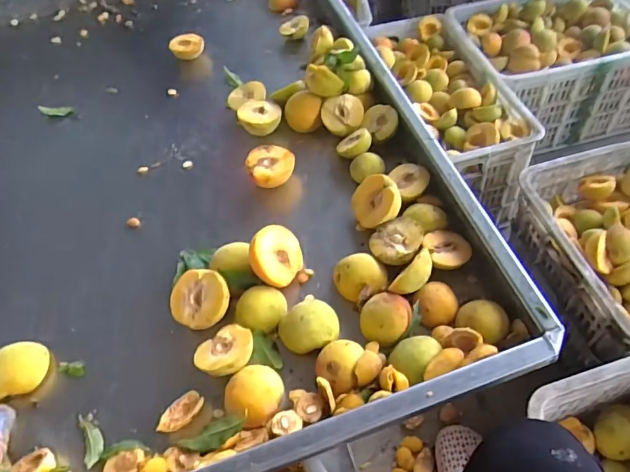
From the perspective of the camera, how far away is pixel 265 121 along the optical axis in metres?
0.706

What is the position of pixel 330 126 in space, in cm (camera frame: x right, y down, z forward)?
(2.7, -16.8, 70.0)

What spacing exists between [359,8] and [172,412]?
1131mm

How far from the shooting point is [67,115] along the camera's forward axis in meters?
0.857

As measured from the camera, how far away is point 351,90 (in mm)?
712

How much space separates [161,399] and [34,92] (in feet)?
2.260

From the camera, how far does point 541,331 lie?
42.5 cm

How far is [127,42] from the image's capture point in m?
0.979

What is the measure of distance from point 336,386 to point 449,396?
114 millimetres

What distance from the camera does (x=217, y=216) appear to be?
64.9cm

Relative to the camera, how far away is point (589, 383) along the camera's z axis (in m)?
0.563

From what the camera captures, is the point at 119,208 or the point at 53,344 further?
the point at 119,208

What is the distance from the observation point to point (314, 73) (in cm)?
68.4

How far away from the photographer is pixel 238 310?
527mm

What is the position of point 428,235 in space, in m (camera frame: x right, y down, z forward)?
(0.139, -0.001, 0.536)

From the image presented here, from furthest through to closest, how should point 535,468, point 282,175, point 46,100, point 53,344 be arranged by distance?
point 46,100 > point 282,175 > point 53,344 > point 535,468

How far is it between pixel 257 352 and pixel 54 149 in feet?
1.783

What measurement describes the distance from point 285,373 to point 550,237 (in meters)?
0.501

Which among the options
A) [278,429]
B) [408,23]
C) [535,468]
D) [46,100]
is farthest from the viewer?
[408,23]

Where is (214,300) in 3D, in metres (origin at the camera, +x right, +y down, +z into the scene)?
(-0.109, 0.072, 0.522)

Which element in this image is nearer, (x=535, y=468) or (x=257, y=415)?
(x=535, y=468)

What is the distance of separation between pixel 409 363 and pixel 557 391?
0.256m

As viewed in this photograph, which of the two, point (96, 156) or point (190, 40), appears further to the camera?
point (190, 40)
